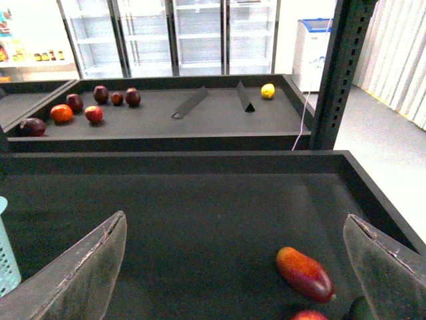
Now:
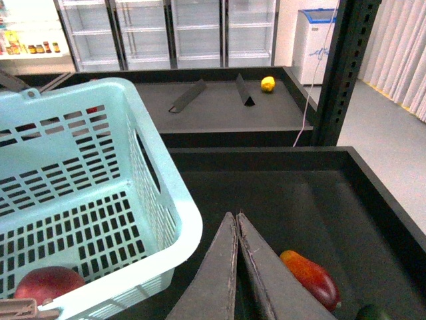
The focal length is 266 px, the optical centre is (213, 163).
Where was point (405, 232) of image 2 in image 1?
[396, 230]
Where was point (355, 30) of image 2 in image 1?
[349, 41]
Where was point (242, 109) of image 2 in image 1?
[243, 115]
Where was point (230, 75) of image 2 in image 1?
[231, 82]
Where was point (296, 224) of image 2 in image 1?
[294, 223]
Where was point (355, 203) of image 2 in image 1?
[351, 204]
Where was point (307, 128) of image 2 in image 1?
[305, 133]
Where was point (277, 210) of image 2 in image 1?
[276, 210]
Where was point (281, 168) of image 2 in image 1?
[280, 171]
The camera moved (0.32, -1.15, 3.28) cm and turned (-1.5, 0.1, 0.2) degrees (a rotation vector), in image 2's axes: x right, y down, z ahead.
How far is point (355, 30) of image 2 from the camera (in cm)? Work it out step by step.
In image 1: (349, 41)
Lens distortion: small
Corrected for the turn = (349, 41) rotated by (1.5, -0.1, -0.2) degrees = (350, 32)
Shift in x = 350 - 355 = -5 px, too small to triangulate
Depth by eye ≈ 59.2 cm
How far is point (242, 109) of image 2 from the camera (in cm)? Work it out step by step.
In image 1: (243, 115)
Lens distortion: small
Corrected for the turn = (243, 115) rotated by (1.5, -0.1, -0.2) degrees = (243, 108)
Shift in x = 243 - 242 = 1 px, too small to triangulate
Depth by eye ≈ 113.4 cm
